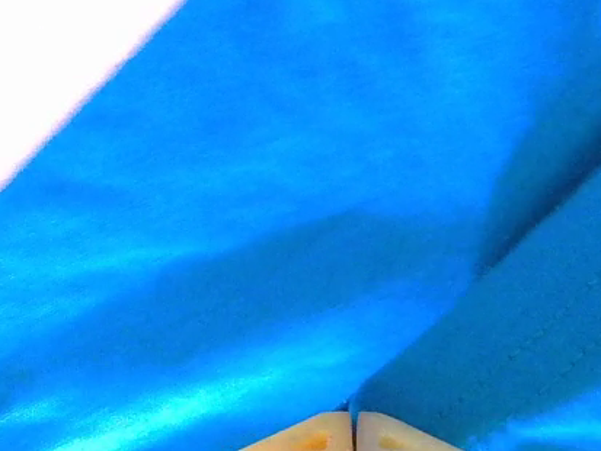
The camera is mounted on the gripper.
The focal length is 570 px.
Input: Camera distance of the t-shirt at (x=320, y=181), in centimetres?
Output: Roughly 11.0 cm.
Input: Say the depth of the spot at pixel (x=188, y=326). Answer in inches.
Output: Roughly 4.9 in.
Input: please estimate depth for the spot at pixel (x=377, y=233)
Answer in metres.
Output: Roughly 0.113 m.
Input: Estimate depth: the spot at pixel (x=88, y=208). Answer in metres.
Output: Roughly 0.117 m.
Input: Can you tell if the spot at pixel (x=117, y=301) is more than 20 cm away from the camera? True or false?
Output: False.
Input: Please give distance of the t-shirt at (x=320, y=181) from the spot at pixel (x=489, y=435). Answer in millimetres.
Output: Roughly 63 mm.
